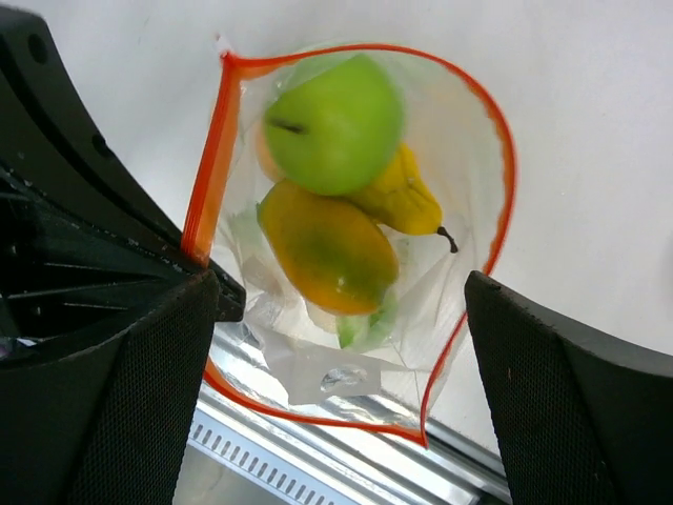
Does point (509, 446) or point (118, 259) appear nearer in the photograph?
point (509, 446)

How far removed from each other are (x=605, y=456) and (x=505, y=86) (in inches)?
14.18

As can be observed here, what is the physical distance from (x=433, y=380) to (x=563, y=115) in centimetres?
27.2

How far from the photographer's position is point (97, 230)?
0.14 metres

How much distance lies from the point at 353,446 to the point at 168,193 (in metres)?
0.31

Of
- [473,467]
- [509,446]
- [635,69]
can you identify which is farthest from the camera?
[473,467]

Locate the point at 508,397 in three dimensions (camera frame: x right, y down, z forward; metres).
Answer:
(0.045, 0.039, 0.111)

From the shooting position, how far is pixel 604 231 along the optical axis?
1.232 feet

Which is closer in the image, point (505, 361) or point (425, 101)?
point (505, 361)

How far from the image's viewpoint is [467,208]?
378 mm

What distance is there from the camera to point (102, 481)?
0.267 ft

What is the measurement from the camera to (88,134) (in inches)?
5.47

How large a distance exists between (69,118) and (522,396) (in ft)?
0.52

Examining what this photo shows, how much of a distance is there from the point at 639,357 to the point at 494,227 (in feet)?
1.04

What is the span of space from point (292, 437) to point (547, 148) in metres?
0.37

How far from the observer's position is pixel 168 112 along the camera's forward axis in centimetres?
38.2

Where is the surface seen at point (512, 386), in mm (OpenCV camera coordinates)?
(45, 35, 108)

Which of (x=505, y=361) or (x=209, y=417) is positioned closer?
(x=505, y=361)

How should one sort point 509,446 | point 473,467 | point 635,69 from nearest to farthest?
point 509,446 < point 635,69 < point 473,467

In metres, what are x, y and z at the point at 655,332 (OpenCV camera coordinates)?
(0.298, 0.074, 0.385)

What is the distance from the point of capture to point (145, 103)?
1.254ft

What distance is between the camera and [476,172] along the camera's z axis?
0.37 meters

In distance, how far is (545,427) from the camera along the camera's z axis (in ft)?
0.30
